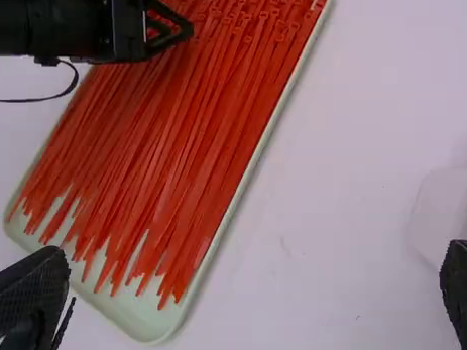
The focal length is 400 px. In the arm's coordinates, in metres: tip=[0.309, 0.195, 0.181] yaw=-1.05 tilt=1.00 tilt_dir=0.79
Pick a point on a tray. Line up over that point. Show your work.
Tray: at (146, 329)
Where the gripper would land: (377, 307)
Error right in the picture ≈ -0.186 m
Error up in the picture ≈ -0.012 m
Picture right, in the arm's axes = (cos(yaw), sin(yaw)) = (cos(-1.05), sin(-1.05)) = (0.498, -0.867)
Picture up, in the arm's axes = (-sin(yaw), cos(yaw)) = (0.867, 0.498)
Move = error right * picture right + error up * picture up = -0.186 * (0.498, -0.867) + (-0.012) * (0.867, 0.498) = (-0.103, 0.155) m
Goal = tip + move = (0.309, 0.195) + (-0.103, 0.155) = (0.206, 0.350) m
Length of the move = sqrt((-0.103)^2 + 0.155^2) = 0.186 m
Lined up already (within 0.02 m)? 0.186 >= 0.02, so no
